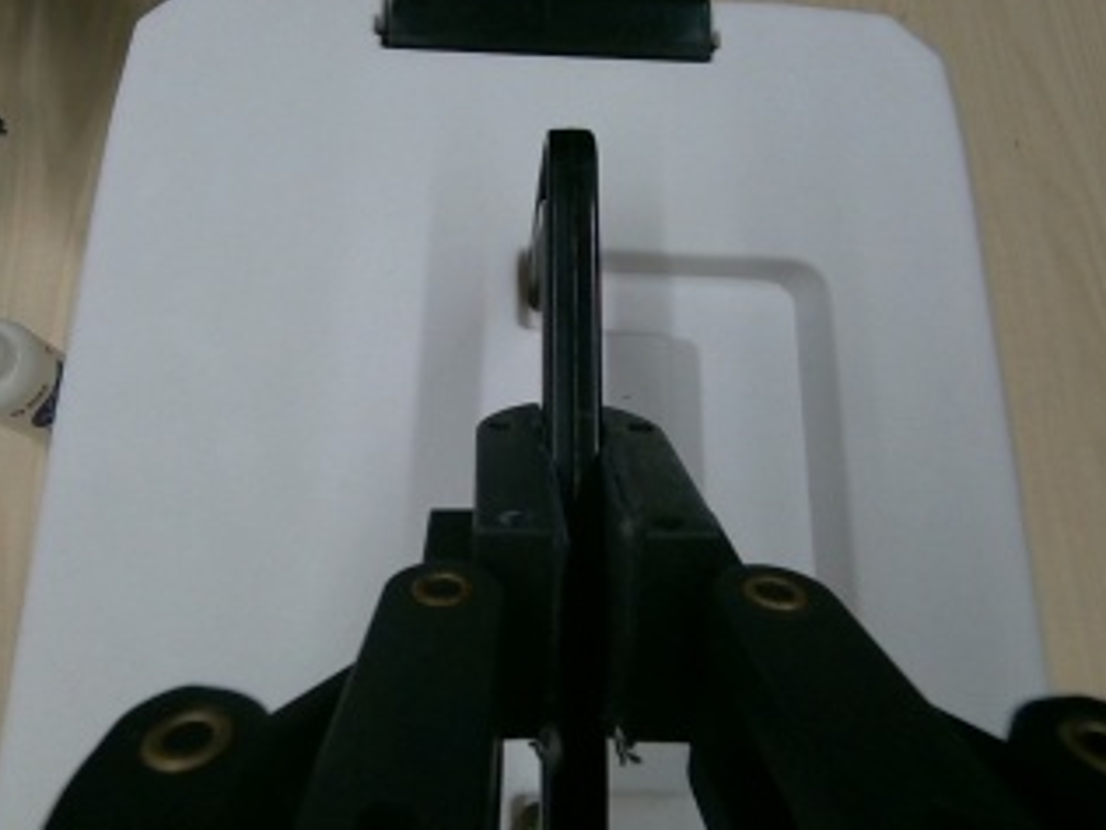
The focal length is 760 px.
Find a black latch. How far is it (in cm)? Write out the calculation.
Location: (603, 33)
Endpoints: (379, 26), (708, 26)
Apparent size = 708 − 379 = 329 px
True size ≈ 6.7 cm
Distance = focal length × true size ÷ apparent size = 760 × 6.7 ÷ 329 = 15.5 cm
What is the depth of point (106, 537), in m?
0.112
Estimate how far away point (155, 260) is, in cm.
13.1
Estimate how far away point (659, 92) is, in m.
0.159
